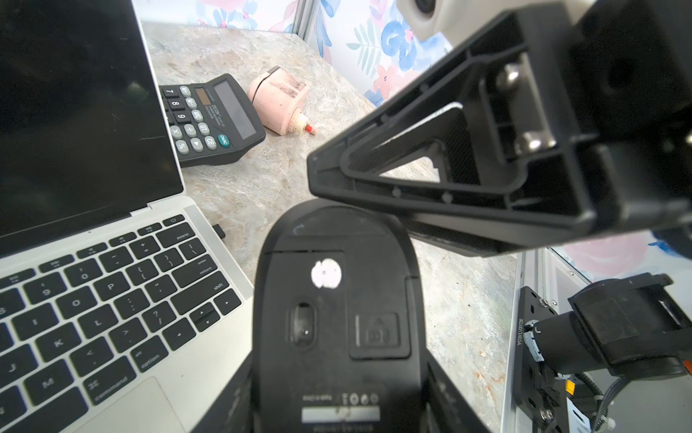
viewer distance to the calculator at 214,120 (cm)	29.4
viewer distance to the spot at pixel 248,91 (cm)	32.8
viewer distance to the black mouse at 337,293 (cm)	7.5
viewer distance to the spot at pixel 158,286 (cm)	19.3
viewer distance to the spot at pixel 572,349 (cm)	29.6
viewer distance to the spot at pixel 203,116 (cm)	29.2
